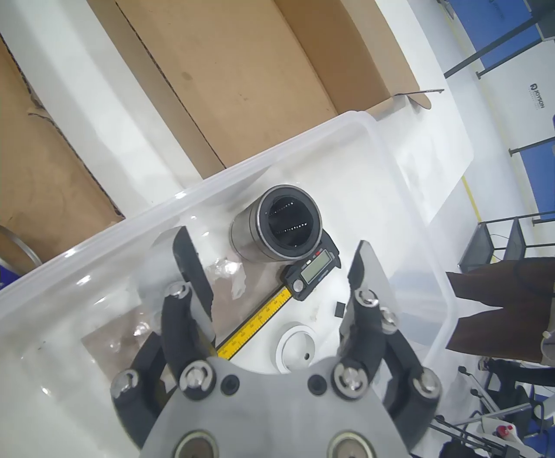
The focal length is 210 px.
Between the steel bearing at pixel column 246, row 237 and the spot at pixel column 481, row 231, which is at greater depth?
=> Comparing the spot at pixel column 481, row 231 and the steel bearing at pixel column 246, row 237, the more distant object is the spot at pixel column 481, row 231.
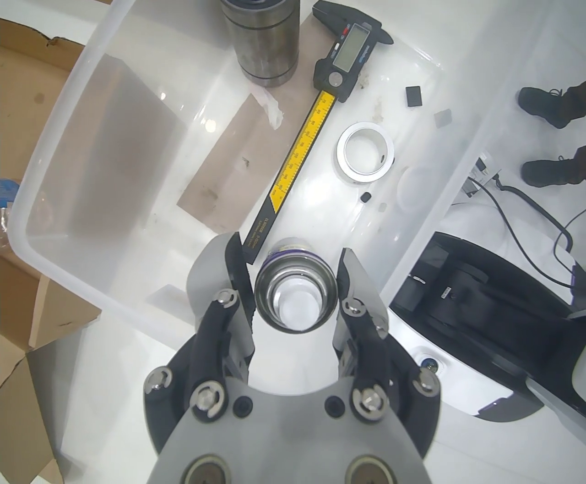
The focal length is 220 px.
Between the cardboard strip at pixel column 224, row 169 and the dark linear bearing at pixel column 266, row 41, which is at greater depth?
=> Comparing the dark linear bearing at pixel column 266, row 41 and the cardboard strip at pixel column 224, row 169, the more distant object is the cardboard strip.
